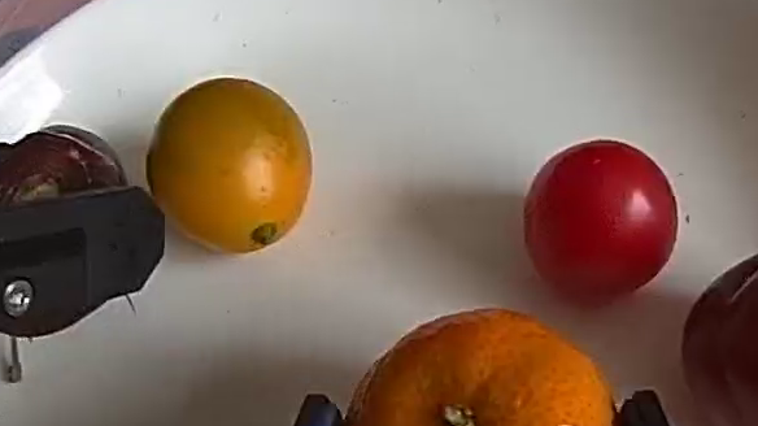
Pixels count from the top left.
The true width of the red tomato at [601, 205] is 1.1 inches.
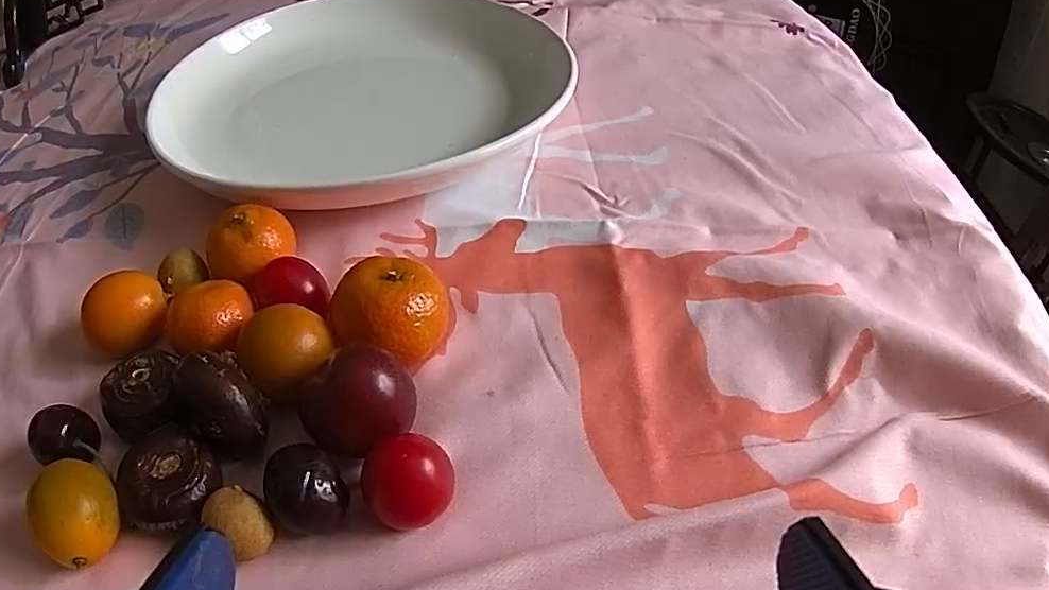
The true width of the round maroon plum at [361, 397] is 1.5 inches.
